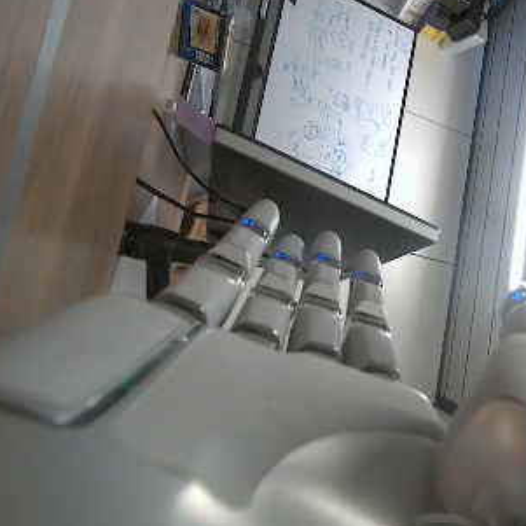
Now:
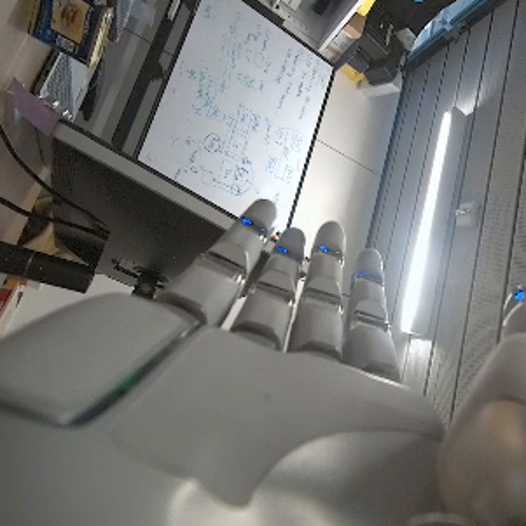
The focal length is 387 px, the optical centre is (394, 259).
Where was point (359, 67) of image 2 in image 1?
[440, 25]
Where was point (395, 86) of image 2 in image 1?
[480, 37]
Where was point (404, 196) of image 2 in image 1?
[499, 154]
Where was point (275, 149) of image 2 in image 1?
[366, 126]
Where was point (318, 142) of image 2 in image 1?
[407, 112]
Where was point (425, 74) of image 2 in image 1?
[511, 16]
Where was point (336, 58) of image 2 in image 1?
[416, 21]
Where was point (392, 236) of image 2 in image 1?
[489, 195]
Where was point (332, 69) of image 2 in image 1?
[414, 33]
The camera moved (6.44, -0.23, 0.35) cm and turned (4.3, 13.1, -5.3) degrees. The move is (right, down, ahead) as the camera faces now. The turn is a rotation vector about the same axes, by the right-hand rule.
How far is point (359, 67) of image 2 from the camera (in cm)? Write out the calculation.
Same point in image 1: (440, 25)
Lens distortion: small, but non-square pixels can throw off triangulation
Depth by eye ≈ 246.7 cm
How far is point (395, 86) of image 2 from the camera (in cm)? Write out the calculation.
Same point in image 1: (480, 37)
Lens distortion: small, but non-square pixels can throw off triangulation
Depth by eye ≈ 256.8 cm
